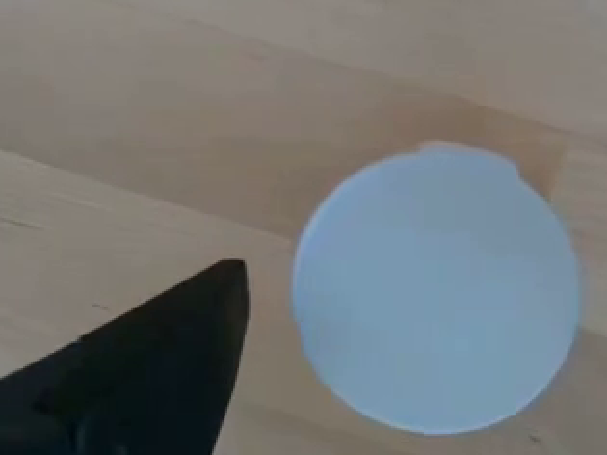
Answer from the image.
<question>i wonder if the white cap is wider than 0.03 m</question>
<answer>Yes.</answer>
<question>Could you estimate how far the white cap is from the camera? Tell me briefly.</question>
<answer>Roughly 0.096 m.</answer>
